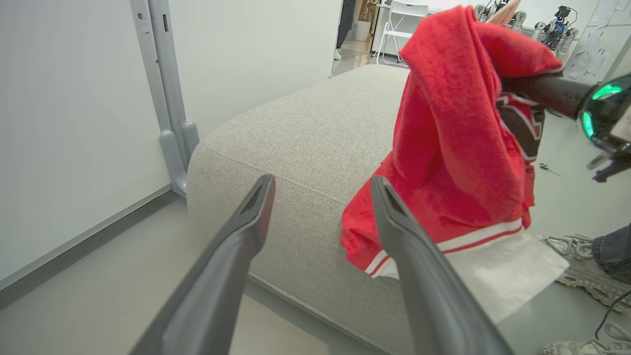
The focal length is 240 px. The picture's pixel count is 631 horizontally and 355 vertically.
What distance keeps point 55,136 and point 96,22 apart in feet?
0.759

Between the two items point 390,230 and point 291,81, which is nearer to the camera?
point 390,230

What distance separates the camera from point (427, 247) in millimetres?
75

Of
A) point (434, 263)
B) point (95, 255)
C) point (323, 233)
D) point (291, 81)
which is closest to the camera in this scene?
point (434, 263)

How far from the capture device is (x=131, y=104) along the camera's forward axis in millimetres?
541

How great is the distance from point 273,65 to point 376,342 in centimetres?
88.5

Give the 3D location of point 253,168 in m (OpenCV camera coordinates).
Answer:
(-0.101, -0.004, 0.385)

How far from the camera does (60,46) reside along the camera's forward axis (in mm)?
390

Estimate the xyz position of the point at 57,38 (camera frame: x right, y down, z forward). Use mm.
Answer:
(-447, -229, 382)

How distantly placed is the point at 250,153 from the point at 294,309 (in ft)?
1.164

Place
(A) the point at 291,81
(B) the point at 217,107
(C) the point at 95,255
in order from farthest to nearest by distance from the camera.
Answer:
(A) the point at 291,81 → (B) the point at 217,107 → (C) the point at 95,255

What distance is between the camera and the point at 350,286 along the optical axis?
34.5cm

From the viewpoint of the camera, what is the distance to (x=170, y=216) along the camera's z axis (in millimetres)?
673

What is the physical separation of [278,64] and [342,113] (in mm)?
534

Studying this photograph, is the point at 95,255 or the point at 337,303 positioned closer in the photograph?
the point at 337,303

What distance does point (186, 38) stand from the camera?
57.6 centimetres

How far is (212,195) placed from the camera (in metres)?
0.409

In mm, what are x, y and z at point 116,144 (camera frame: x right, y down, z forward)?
(-459, -62, 535)

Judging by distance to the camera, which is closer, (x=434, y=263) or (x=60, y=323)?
(x=434, y=263)

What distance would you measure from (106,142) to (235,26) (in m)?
0.450

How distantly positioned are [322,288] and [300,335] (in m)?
0.183

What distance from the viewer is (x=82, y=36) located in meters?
0.409

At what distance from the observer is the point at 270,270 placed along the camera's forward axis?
423mm
